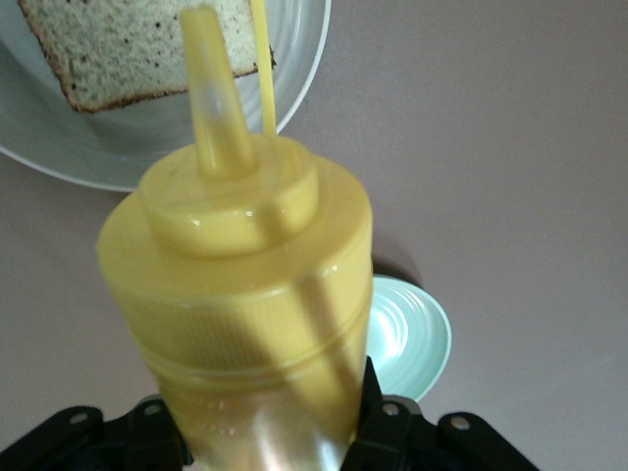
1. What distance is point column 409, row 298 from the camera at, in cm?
31.6 centimeters
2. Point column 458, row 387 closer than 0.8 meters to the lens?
yes
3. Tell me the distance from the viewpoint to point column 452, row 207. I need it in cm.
30.3 centimeters
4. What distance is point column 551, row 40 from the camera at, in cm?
25.3 centimeters
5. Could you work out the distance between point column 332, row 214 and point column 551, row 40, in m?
0.265 meters
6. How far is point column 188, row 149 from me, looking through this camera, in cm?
8.7 centimeters
